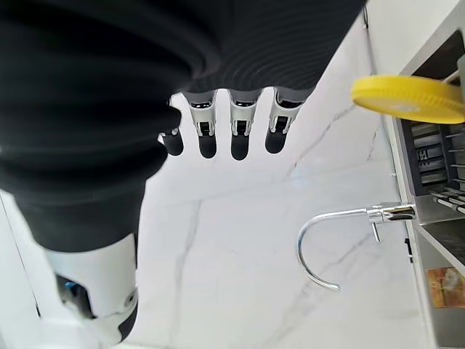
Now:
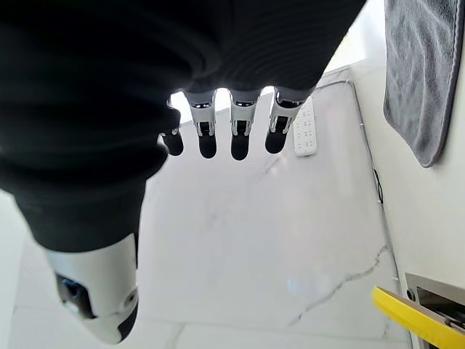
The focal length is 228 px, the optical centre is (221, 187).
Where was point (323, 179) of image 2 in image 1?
hidden
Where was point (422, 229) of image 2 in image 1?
[396, 27]
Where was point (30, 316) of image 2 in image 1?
hidden
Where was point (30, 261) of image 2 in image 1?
hidden
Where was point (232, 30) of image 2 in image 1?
on the gripper
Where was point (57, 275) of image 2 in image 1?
on the gripper
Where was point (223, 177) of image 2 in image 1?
hidden
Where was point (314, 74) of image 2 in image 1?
on the gripper
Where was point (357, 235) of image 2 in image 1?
[342, 77]
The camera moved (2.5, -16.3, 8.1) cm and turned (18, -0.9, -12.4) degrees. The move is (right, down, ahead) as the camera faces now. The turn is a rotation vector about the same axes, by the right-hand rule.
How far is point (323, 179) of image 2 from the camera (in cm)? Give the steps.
Match in image 1: hidden, so can't triangulate
Depth ~ 77.6 cm
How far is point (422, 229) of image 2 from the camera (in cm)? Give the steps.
Match in image 1: (396, 27)
Lens distortion: small
With the camera's turn undone = (396, 27) rotated by (-18, 0.9, 12.4) degrees = (399, 150)
Shift in y = 150 - 229 = -79 px
Pixels from centre = 150 - 187 = -37 px
Depth = (focal length * move down - pixels from centre * move ahead) / shift = (228 * (-16.3) - (-37) * 8.1) / (-79) = (-3716.4 - (-299.7)) / (-79) = -3416.7 / (-79) = 43.2 cm
